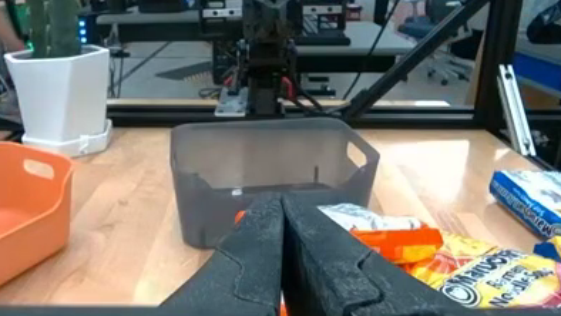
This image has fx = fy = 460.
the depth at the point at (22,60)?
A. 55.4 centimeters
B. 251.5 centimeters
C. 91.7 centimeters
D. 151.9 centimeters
A
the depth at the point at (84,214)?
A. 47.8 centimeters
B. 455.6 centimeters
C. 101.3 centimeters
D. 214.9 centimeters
A
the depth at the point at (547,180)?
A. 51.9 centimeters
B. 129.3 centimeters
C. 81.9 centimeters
A
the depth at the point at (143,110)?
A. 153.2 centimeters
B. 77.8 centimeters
B
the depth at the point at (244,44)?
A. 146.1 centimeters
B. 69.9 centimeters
B
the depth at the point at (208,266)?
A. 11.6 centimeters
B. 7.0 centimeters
B
